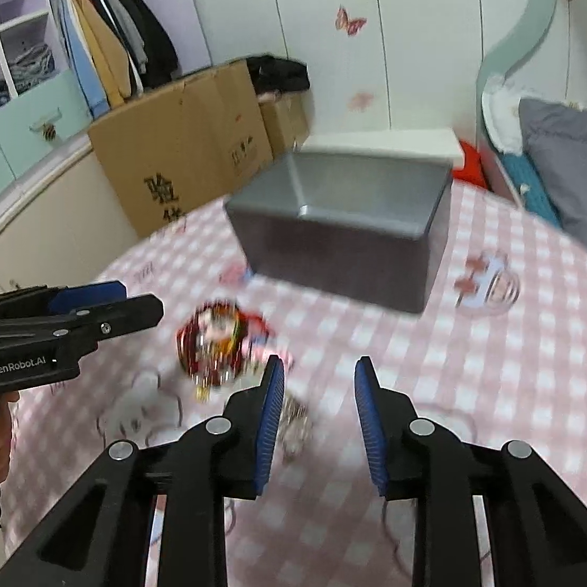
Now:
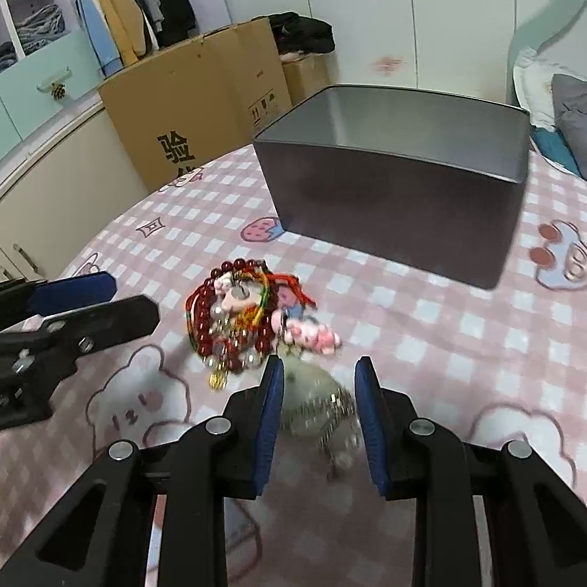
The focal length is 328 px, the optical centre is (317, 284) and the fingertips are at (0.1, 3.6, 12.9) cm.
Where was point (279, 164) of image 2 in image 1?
[248, 223]
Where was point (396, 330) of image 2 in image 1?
[336, 352]
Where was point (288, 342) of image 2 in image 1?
[253, 365]
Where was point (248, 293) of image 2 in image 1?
[224, 326]
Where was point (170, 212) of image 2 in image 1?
[160, 259]
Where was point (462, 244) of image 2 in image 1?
[386, 284]
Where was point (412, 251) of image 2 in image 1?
[353, 289]
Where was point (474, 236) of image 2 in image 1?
[398, 276]
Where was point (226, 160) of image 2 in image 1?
[206, 212]
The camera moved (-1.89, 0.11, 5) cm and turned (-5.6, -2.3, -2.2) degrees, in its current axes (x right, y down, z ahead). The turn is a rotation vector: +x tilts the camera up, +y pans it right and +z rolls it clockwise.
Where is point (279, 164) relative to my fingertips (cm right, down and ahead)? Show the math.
Match in image 1: (248, 223)
Lens distortion: too large to triangulate
Depth ≈ 17.0 cm
Right of the camera ≈ -2.1 cm
Down from the camera ≈ -6.5 cm
Offset = (right, down, depth) - fingertips = (-2.1, -6.5, 17.0) - (0.1, 3.6, 12.9) = (-2.2, -10.1, 4.1) cm
Between the fingers? no
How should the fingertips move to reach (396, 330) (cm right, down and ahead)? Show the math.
Match in image 1: (336, 352)
Lens distortion: small
Corrected for the turn = (336, 352) rotated by (5.6, 2.3, 2.2) degrees = (347, 320)
Disparity in x = 347 - 396 = -49 px
Pixels from centre = 347 - 317 = 30 px
Depth = (focal length * move right - pixels from centre * move ahead) / disparity = (328 * (-1.89) - 30 * 5) / (-49) = (-619.92 - 150) / (-49) = -769.92 / (-49) = 15.7 cm
Right of the camera ≈ 3.9 cm
Down from the camera ≈ 2.3 cm
Offset = (right, down, depth) - fingertips = (3.9, 2.3, 15.7) - (0.1, 3.6, 12.9) = (3.8, -1.3, 2.8) cm
Between the fingers? no
